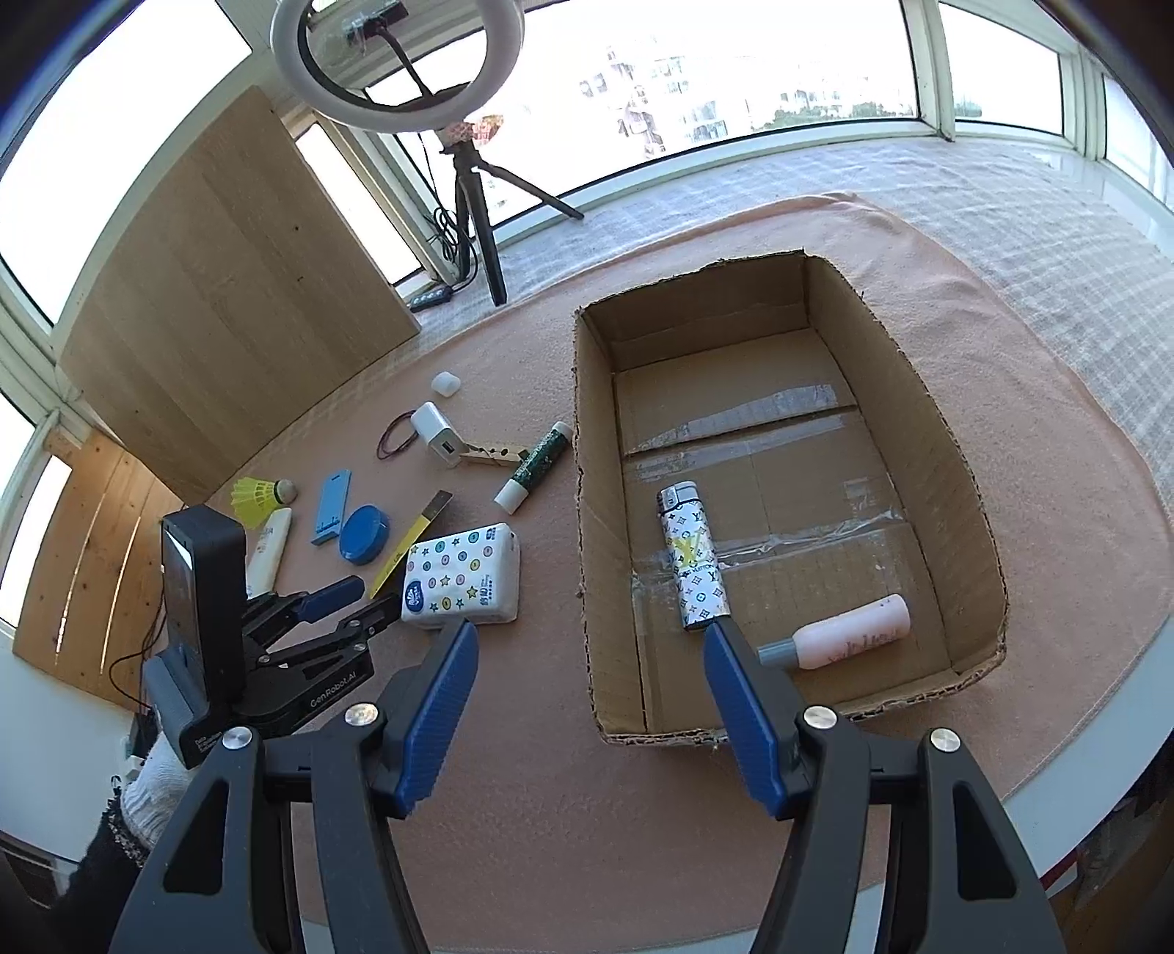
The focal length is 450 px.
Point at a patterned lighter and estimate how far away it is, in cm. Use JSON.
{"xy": [690, 558], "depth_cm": 21.9}
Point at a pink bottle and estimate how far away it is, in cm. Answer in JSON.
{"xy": [852, 632], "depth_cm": 16.5}
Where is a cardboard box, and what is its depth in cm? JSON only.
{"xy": [599, 476], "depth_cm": 23.4}
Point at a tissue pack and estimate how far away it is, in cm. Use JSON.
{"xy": [463, 573], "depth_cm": 25.5}
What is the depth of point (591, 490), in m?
0.218
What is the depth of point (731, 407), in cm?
27.0
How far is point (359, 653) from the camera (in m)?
0.211
